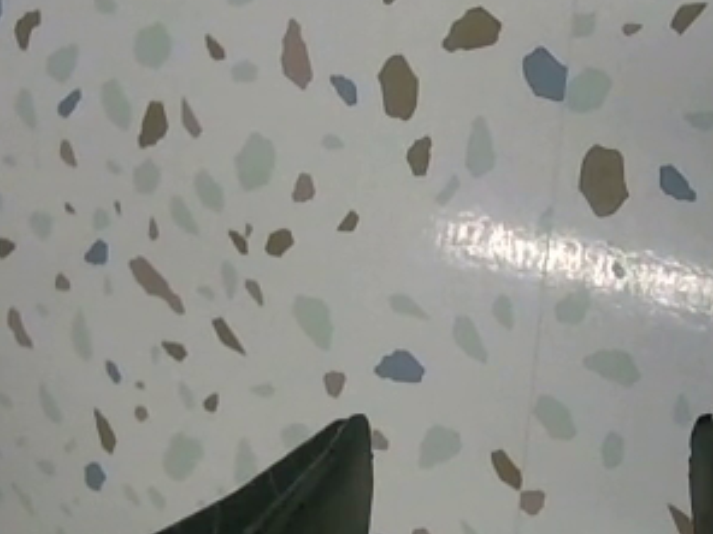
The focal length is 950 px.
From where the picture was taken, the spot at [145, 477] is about 410 millimetres away.
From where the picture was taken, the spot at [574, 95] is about 250 millimetres away.
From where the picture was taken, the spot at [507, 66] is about 262 millimetres away.
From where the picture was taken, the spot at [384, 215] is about 300 millimetres away.
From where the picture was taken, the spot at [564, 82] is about 251 millimetres away.
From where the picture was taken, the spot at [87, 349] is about 416 millimetres away.
